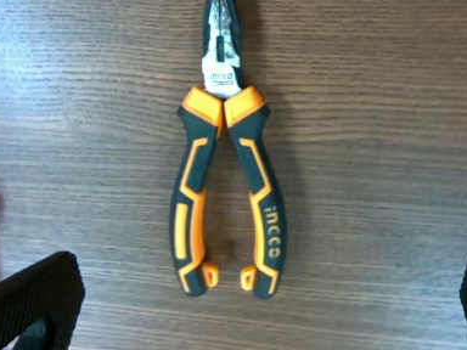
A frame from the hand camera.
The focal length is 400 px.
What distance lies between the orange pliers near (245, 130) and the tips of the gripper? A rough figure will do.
9 cm away.
